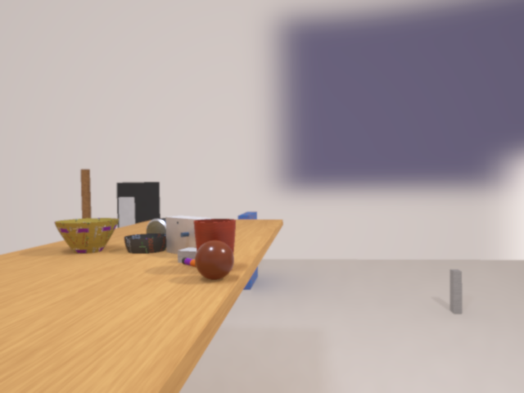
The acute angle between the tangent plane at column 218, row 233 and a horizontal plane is 86 deg.
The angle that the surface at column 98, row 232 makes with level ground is 63 deg.
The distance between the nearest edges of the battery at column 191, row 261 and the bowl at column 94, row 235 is 26.9 cm.
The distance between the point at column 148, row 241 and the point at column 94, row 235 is 13.2 cm.
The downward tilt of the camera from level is 2 deg.
